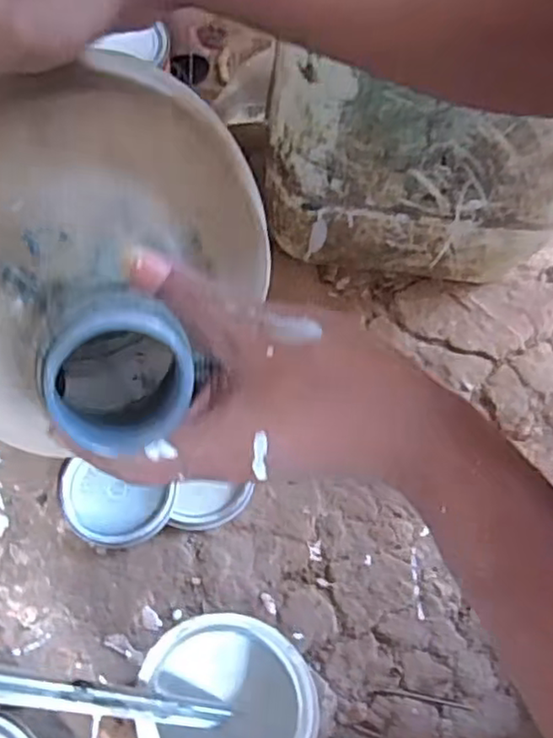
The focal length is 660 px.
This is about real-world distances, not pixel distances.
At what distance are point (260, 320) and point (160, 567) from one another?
35.2 centimetres

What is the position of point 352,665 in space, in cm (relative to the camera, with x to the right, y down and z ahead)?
(5.9, 23.8, 50.9)

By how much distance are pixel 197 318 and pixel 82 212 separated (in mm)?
82

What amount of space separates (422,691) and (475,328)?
1.119 ft

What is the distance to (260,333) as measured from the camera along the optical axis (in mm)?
248

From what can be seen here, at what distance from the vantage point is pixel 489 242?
2.089 ft

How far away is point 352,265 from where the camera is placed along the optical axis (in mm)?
699

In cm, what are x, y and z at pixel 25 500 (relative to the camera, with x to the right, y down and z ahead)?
(-22.3, 11.7, 54.6)

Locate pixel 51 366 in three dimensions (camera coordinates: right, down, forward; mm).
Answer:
(-81, 0, 228)

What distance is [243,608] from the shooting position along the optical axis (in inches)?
20.69

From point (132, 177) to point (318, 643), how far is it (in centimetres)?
38.3

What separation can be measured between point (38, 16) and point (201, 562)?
1.332ft

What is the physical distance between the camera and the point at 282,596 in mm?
533

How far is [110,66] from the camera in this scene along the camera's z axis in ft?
1.161

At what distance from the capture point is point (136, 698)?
338mm

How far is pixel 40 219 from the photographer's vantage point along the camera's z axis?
287mm

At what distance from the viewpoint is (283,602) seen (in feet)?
1.741
